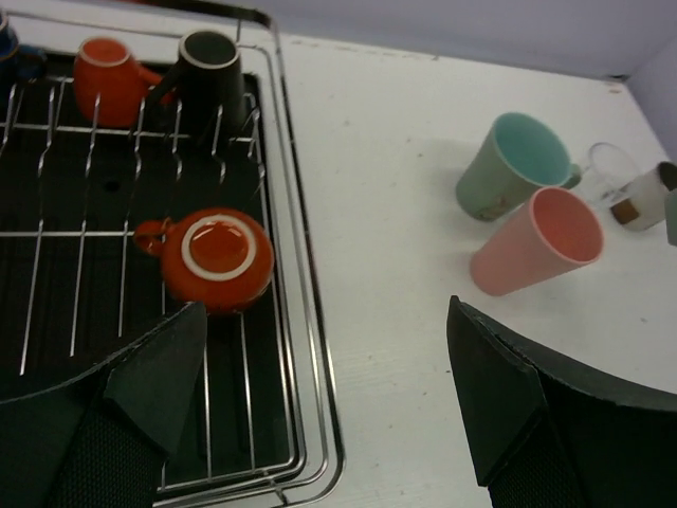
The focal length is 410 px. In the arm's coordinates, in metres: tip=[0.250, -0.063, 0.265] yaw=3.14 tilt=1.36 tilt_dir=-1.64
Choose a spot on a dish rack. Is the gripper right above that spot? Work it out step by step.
Dish rack: pixel (261, 441)
Going straight down, the gripper lands at: (254, 415)
Error right in the image ≈ 0.008 m
Error up in the image ≈ -0.020 m
Image right, in the arm's axes = (cos(yaw), sin(yaw)) = (cos(3.14), sin(3.14)) = (-1.000, 0.002)
Image up, in the arm's axes = (-sin(yaw), cos(yaw)) = (-0.002, -1.000)
Move = error right · image right + error up · image up = 0.008 · (-1.000, 0.002) + (-0.020) · (-0.002, -1.000) = (-0.008, 0.020) m
New position = tip + move = (0.250, -0.063) + (-0.008, 0.020) = (0.242, -0.043) m
Length of the move = √((-0.008)² + 0.020²) = 0.022 m
Lined up (within 0.02 m)? 0.022 ≥ 0.02, so no
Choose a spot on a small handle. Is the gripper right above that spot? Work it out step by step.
Small handle: pixel (32, 68)
Going straight down, the gripper lands at: (254, 415)
Error right in the image ≈ -0.222 m
Error up in the image ≈ 0.264 m
Image right, in the arm's axes = (cos(yaw), sin(yaw)) = (cos(3.14), sin(3.14)) = (-1.000, 0.002)
Image up, in the arm's axes = (-sin(yaw), cos(yaw)) = (-0.002, -1.000)
Move = error right · image right + error up · image up = -0.222 · (-1.000, 0.002) + 0.264 · (-0.002, -1.000) = (0.221, -0.264) m
New position = tip + move = (0.250, -0.063) + (0.221, -0.264) = (0.471, -0.327) m
Length of the move = √(0.221² + (-0.264)²) = 0.344 m
Lined up (within 0.02 m)? 0.344 ≥ 0.02, so no
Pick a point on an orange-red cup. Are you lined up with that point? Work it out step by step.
Orange-red cup: pixel (525, 253)
Going straight down, the gripper lands at: (254, 415)
Error right in the image ≈ 0.242 m
Error up in the image ≈ 0.149 m
Image right, in the arm's axes = (cos(yaw), sin(yaw)) = (cos(3.14), sin(3.14)) = (-1.000, 0.002)
Image up, in the arm's axes = (-sin(yaw), cos(yaw)) = (-0.002, -1.000)
Move = error right · image right + error up · image up = 0.242 · (-1.000, 0.002) + 0.149 · (-0.002, -1.000) = (-0.242, -0.149) m
New position = tip + move = (0.250, -0.063) + (-0.242, -0.149) = (0.008, -0.212) m
Length of the move = √((-0.242)² + (-0.149)²) = 0.284 m
Lined up (within 0.02 m)? 0.284 ≥ 0.02, so no
